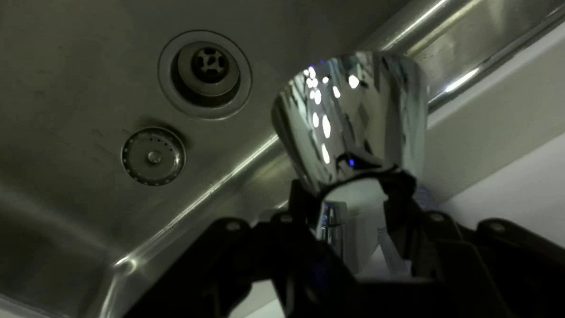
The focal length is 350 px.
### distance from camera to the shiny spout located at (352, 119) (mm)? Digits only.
148

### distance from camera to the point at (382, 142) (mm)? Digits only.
148

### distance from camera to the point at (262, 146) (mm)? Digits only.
474

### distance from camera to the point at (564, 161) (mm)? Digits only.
346

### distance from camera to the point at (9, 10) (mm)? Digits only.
367

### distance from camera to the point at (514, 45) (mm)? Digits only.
326

